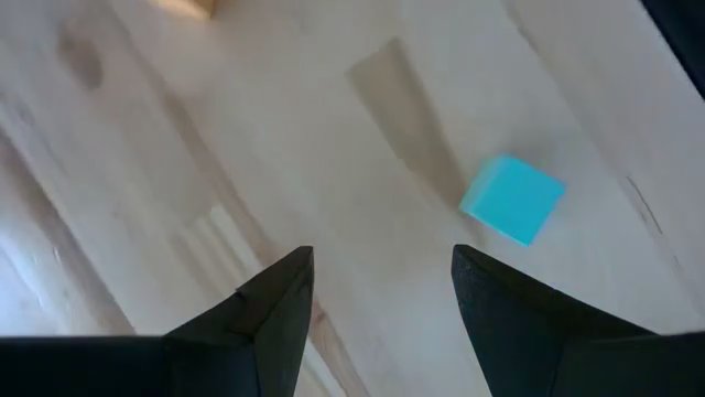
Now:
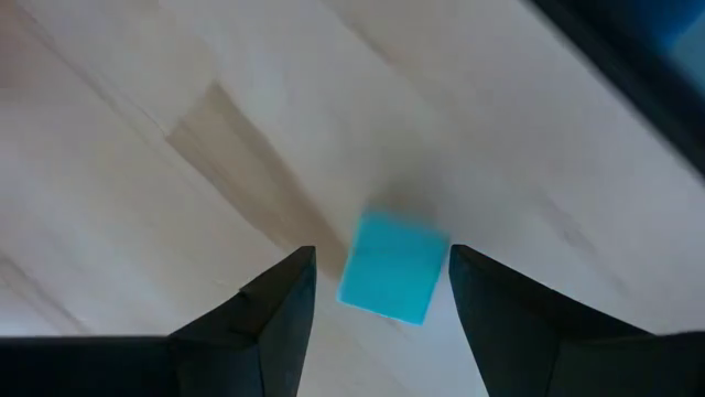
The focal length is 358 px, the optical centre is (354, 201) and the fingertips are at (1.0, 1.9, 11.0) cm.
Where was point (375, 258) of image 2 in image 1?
[499, 191]
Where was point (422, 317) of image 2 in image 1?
[531, 238]
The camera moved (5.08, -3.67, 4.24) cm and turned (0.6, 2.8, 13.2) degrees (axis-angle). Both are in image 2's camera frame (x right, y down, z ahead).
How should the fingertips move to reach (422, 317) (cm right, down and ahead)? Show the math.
Same point in image 1: (531, 238)
Lens distortion: small
Corrected for the turn = (531, 238) rotated by (-0.6, -2.8, -13.2) degrees = (514, 202)
Shift in y = 202 - 317 = -115 px
Pixels from centre = 202 - 201 = 1 px
Depth = (focal length · move down - pixels from centre · move ahead) / shift = (358 · (-3.67) - 1 · 4.24) / (-115) = (-1313.86 - 4.24) / (-115) = -1318.1 / (-115) = 11.5 cm
Right of the camera = (x - centre x) · depth / focal length = (422 - 354) · 11.5 / 358 = 2.2 cm
Down from the camera = (y - centre y) · depth / focal length = (317 - 201) · 11.5 / 358 = 3.7 cm
Offset = (right, down, depth) - fingertips = (2.2, 3.7, 11.5) - (1.0, 1.9, 11.0) = (1.2, 1.8, 0.5) cm
Between the fingers? no
